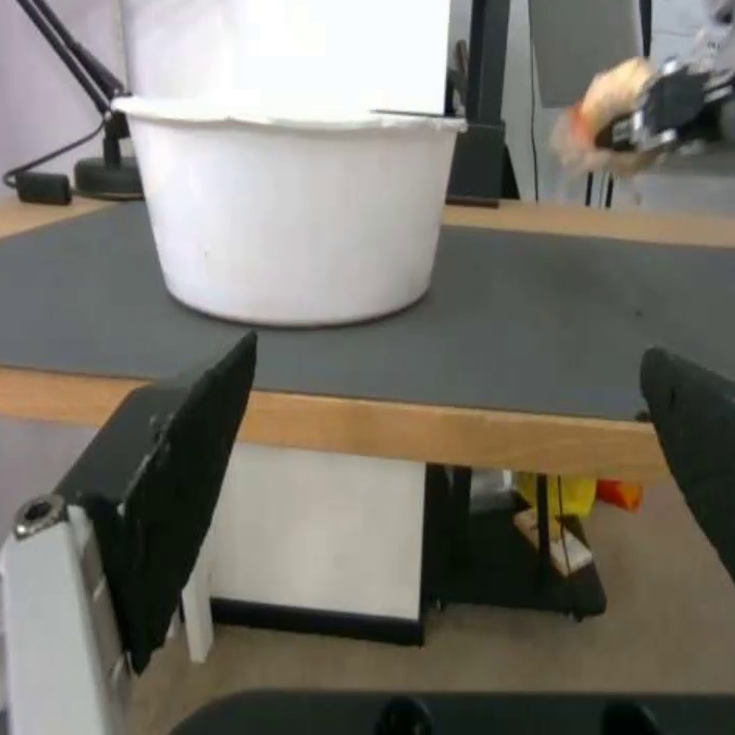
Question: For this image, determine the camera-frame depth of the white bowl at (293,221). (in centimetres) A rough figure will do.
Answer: 28

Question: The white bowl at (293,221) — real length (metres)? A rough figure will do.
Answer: 0.19

